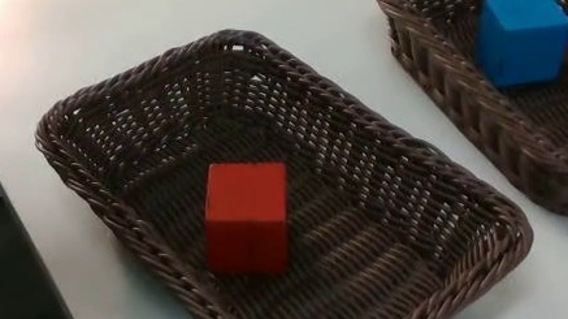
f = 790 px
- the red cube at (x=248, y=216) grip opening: 4.8 centimeters.
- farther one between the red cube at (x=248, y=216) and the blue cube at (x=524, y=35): The blue cube.
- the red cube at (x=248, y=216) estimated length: 6.9 centimeters.
